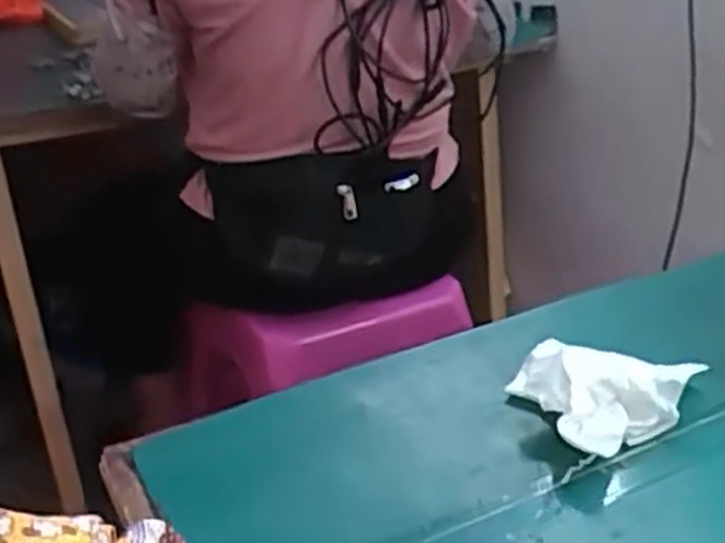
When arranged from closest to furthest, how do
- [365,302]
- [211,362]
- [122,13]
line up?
[122,13], [365,302], [211,362]

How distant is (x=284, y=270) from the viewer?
103.6cm

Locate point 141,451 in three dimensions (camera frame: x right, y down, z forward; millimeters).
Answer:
(-123, 101, 523)

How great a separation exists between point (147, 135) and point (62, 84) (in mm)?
180

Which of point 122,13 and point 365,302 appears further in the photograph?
point 365,302

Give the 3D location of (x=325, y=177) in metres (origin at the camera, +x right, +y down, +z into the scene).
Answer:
(-0.039, -0.099, 0.981)

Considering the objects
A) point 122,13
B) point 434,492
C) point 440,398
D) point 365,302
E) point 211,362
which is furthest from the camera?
point 211,362

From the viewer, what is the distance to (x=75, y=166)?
1.103 meters

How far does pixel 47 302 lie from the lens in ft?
4.401

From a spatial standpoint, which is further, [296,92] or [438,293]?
[438,293]

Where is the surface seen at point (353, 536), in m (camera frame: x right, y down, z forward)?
(-0.004, 0.136, 0.477)

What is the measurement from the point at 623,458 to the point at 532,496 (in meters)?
0.061

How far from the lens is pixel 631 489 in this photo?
0.495m

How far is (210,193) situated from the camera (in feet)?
3.374

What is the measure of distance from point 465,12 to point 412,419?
0.548 m

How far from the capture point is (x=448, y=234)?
113.8cm

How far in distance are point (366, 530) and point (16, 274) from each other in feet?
3.142

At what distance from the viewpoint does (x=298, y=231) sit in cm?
99.6

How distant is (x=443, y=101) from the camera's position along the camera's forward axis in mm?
1028

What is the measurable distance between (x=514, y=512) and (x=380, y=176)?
57.9cm

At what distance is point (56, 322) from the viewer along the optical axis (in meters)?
1.368

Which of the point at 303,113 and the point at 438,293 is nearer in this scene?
the point at 303,113

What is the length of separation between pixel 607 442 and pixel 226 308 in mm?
715
